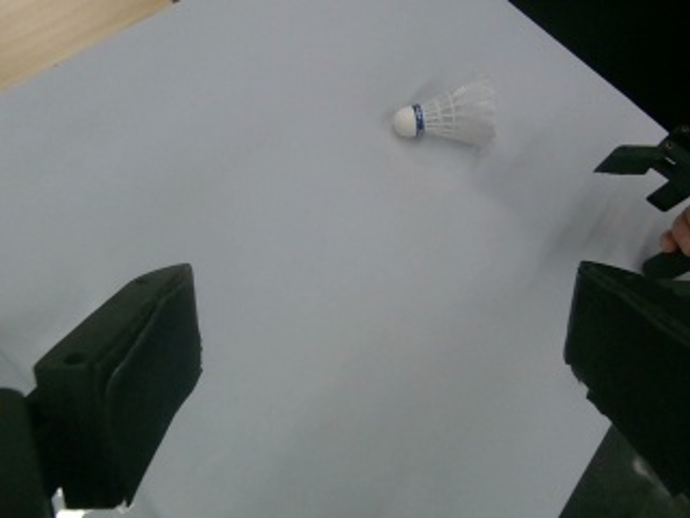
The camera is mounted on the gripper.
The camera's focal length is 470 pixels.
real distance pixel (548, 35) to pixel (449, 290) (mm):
317
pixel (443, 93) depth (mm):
392
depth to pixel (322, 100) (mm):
402
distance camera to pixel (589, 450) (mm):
347
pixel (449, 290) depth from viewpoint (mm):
367
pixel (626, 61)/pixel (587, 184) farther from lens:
pixel (626, 61)
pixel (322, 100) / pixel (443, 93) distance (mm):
102
